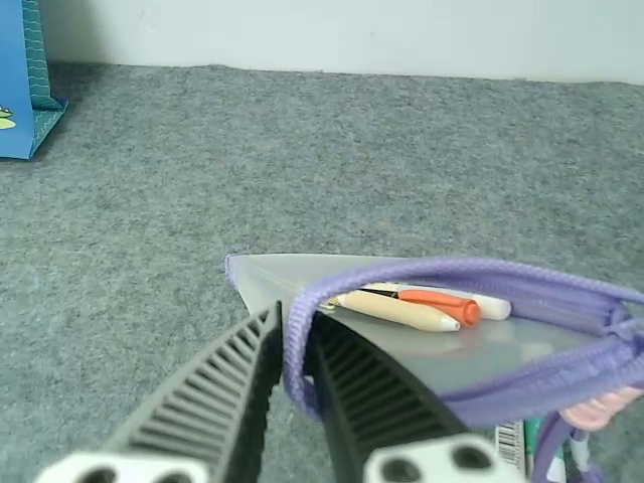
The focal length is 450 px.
Depth to the spot at <310, 164>, please.
A: 9.5 centimeters B: 39.7 centimeters C: 19.4 centimeters D: 4.6 centimeters
B
From where this photo was taken, how far away is the spot at <364, 343>?
A: 4.0 centimeters B: 6.8 centimeters C: 11.5 centimeters
C
Would the spot at <70, 27> be farther from the viewpoint than the spot at <126, 375>?
A: Yes B: No
A
How far back from the lens is the spot at <480, 73>?
A: 189.7 centimeters B: 96.1 centimeters C: 24.6 centimeters D: 48.6 centimeters
D
What's the z-distance of the spot at <471, 189> from the camera?
A: 186.8 centimeters B: 110.6 centimeters C: 65.5 centimeters D: 38.8 centimeters
D
So how far is the spot at <364, 343> from the spot at <126, 375>?
A: 36.8 centimeters B: 21.6 centimeters
B
Looking at this photo, what's the depth of the spot at <176, 350>?
A: 20.3 centimeters B: 29.0 centimeters
B
